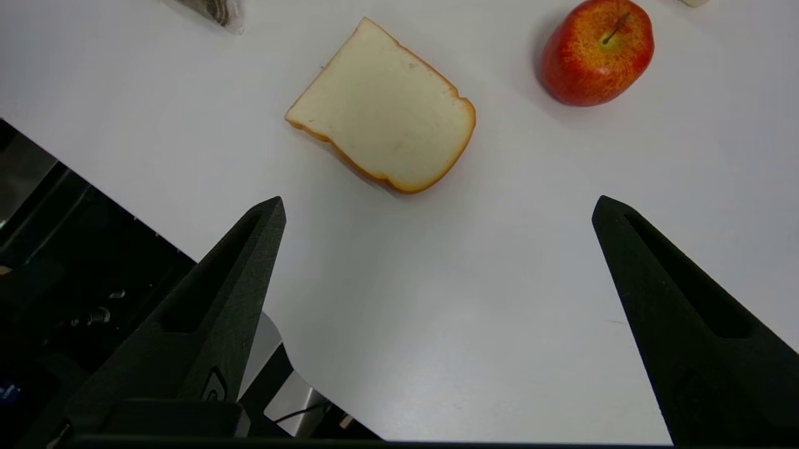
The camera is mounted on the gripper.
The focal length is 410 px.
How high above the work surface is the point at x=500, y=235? 0.0 centimetres
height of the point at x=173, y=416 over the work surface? 28.0 centimetres
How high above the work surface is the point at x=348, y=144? 2.2 centimetres
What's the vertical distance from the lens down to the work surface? 34.0 centimetres
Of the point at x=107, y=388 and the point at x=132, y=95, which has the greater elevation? the point at x=107, y=388
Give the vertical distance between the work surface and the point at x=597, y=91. 4.9 centimetres
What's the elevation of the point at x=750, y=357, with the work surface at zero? 27.3 centimetres
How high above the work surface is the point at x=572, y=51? 6.2 centimetres
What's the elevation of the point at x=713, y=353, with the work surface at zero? 27.2 centimetres
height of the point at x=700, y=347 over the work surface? 26.9 centimetres
